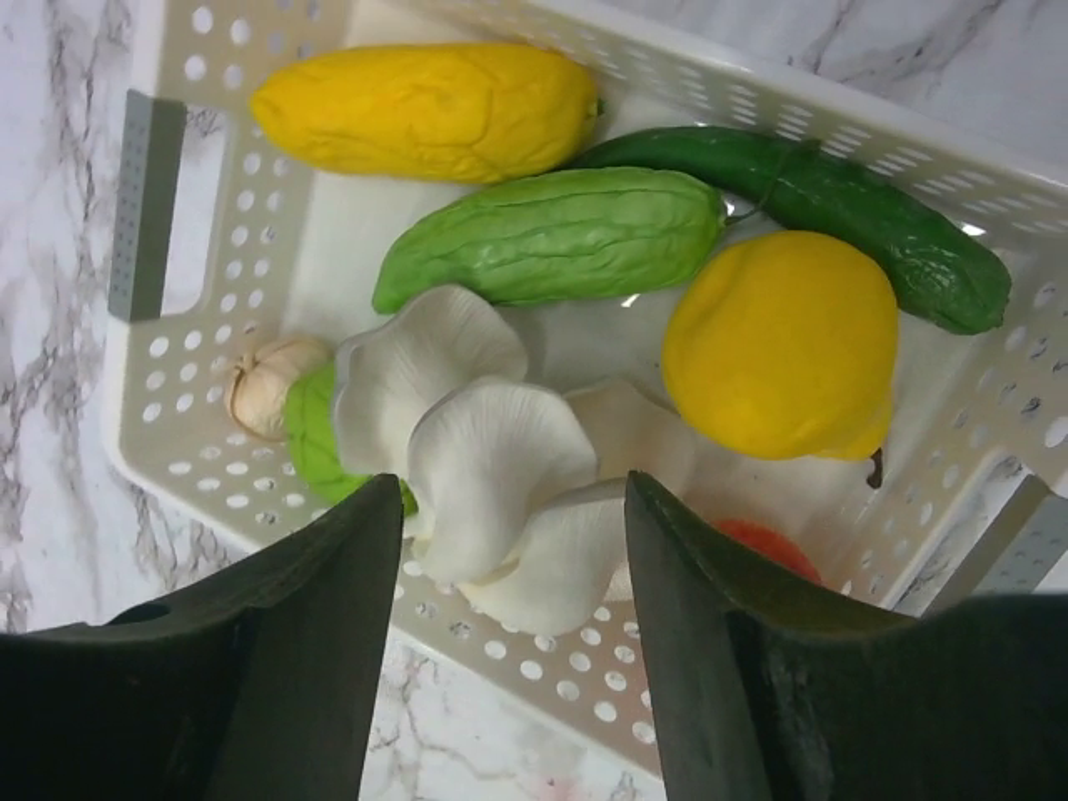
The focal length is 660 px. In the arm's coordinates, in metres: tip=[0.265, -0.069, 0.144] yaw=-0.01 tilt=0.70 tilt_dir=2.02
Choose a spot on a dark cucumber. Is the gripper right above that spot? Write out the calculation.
Dark cucumber: pixel (835, 201)
Spot straight below the gripper: (615, 393)
Offset right in the picture ≈ 0.067 m
Offset up in the picture ≈ 0.065 m
Picture right, in the arm's axes = (cos(yaw), sin(yaw)) = (cos(-0.01), sin(-0.01)) = (1.000, -0.010)
Picture up, in the arm's axes = (-sin(yaw), cos(yaw)) = (0.010, 1.000)
Move = offset right · picture right + offset up · picture up = 0.067 · (1.000, -0.010) + 0.065 · (0.010, 1.000) = (0.068, 0.064) m
Goal = tip + move = (0.265, -0.069) + (0.068, 0.064) = (0.333, -0.005) m
Length of the move = √(0.068² + 0.064²) = 0.093 m
Lined up (within 0.02 m)? 0.093 ≥ 0.02, so no
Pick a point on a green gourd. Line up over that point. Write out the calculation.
Green gourd: pixel (559, 234)
Spot straight below the gripper: (615, 393)
Offset right in the picture ≈ -0.016 m
Offset up in the picture ≈ 0.056 m
Picture right, in the arm's axes = (cos(yaw), sin(yaw)) = (cos(-0.01), sin(-0.01)) = (1.000, -0.010)
Picture up, in the arm's axes = (-sin(yaw), cos(yaw)) = (0.010, 1.000)
Move = offset right · picture right + offset up · picture up = -0.016 · (1.000, -0.010) + 0.056 · (0.010, 1.000) = (-0.015, 0.056) m
Goal = tip + move = (0.265, -0.069) + (-0.015, 0.056) = (0.250, -0.013) m
Length of the move = √((-0.015)² + 0.056²) = 0.058 m
Lined up before the move (within 0.02 m)? 0.058 ≥ 0.02, so no
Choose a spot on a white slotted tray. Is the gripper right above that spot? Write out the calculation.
White slotted tray: pixel (152, 403)
Spot straight below the gripper: (615, 393)
Offset right in the picture ≈ -0.181 m
Offset up in the picture ≈ -0.007 m
Picture right, in the arm's axes = (cos(yaw), sin(yaw)) = (cos(-0.01), sin(-0.01)) = (1.000, -0.010)
Picture up, in the arm's axes = (-sin(yaw), cos(yaw)) = (0.010, 1.000)
Move = offset right · picture right + offset up · picture up = -0.181 · (1.000, -0.010) + (-0.007) · (0.010, 1.000) = (-0.181, -0.005) m
Goal = tip + move = (0.265, -0.069) + (-0.181, -0.005) = (0.084, -0.074) m
Length of the move = √((-0.181)² + (-0.005)²) = 0.181 m
Lined up (within 0.02 m)? 0.181 ≥ 0.02, so no
